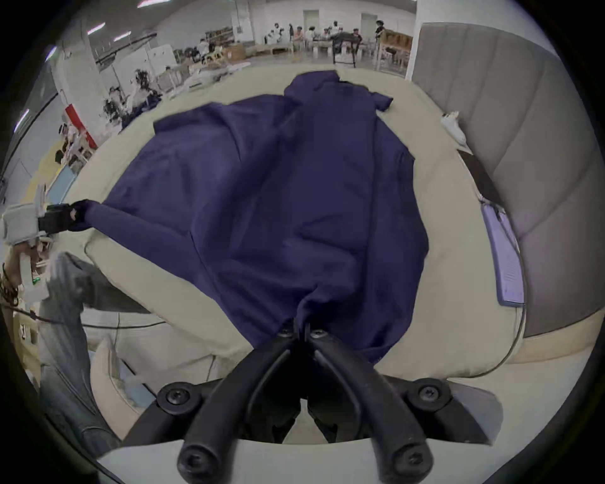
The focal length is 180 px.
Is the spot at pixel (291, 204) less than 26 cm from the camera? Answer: Yes.
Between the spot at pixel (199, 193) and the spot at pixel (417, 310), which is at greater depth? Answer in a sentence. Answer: Comparing the spot at pixel (199, 193) with the spot at pixel (417, 310), the object at greater depth is the spot at pixel (199, 193).
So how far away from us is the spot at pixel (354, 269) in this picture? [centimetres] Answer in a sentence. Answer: The camera is separated from the spot at pixel (354, 269) by 15.4 cm.
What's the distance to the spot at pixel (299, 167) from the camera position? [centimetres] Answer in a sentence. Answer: Seen from the camera, the spot at pixel (299, 167) lies at a depth of 20.9 cm.
